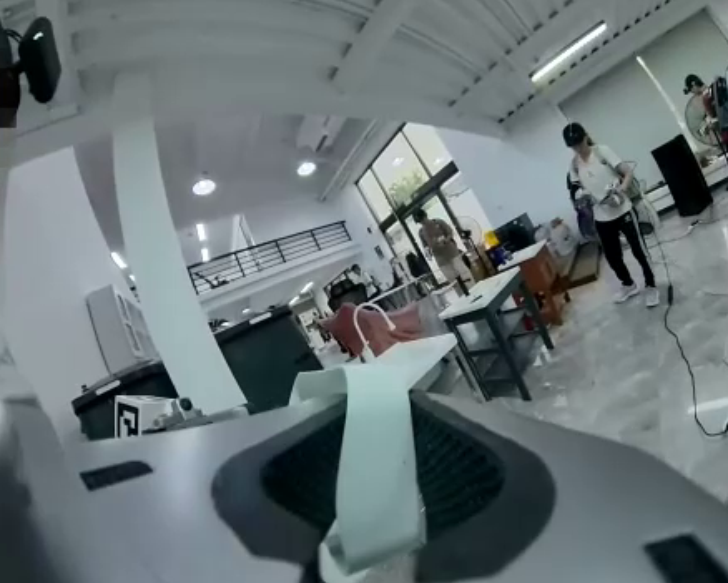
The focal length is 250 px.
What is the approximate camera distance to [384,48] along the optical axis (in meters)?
1.54

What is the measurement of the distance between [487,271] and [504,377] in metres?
3.88

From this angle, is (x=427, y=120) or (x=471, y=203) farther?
(x=471, y=203)

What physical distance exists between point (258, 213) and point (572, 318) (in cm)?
775.0

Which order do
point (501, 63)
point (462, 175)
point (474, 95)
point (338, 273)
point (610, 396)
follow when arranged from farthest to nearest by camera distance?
1. point (338, 273)
2. point (462, 175)
3. point (474, 95)
4. point (501, 63)
5. point (610, 396)

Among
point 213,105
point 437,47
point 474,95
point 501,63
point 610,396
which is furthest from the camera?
point 474,95

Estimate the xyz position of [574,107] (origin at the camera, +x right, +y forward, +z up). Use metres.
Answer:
(3.550, 2.737, 3.125)

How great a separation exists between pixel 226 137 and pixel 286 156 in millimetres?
1914

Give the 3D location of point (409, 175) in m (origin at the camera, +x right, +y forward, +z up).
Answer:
(1.184, 6.160, 3.101)

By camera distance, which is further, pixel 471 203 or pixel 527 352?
pixel 471 203

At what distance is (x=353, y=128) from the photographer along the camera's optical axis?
5872mm

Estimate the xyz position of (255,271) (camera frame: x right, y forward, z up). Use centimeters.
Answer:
(-308.0, 687.3, 52.7)

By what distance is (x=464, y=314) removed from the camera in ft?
5.10

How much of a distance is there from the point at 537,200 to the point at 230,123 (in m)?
6.51

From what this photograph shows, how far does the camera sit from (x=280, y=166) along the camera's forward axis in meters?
6.66

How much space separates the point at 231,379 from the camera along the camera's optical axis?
1052 mm

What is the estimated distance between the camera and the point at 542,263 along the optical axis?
2049mm

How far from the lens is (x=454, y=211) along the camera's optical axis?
5.62 m

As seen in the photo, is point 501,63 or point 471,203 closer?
point 501,63

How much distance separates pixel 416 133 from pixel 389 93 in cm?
414.5

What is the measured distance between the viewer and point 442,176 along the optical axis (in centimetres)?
543.8

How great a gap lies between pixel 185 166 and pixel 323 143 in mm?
3348

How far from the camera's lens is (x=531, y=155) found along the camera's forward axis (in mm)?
3645
